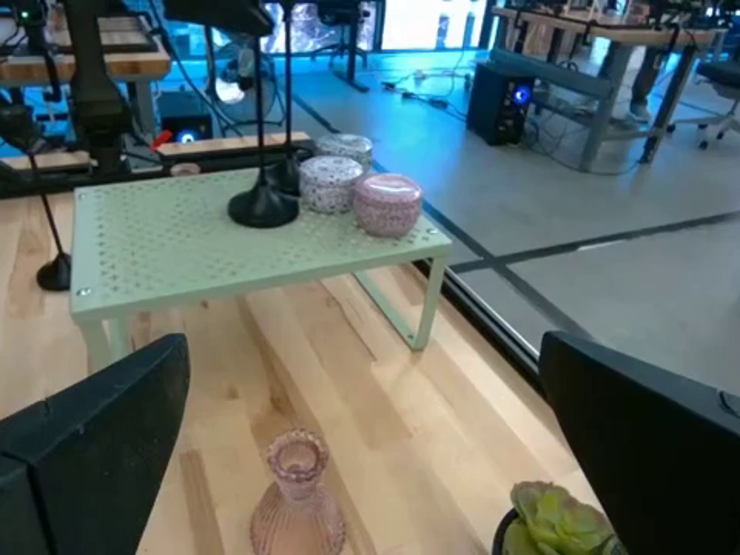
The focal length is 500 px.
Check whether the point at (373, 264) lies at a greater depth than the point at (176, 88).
no

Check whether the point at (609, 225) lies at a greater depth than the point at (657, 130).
no

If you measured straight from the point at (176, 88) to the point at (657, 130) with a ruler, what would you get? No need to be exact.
Around 3.1 m.

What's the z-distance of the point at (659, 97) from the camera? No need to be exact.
The depth is 3.4 m.

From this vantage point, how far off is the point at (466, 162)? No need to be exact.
I'd estimate 3.3 m.

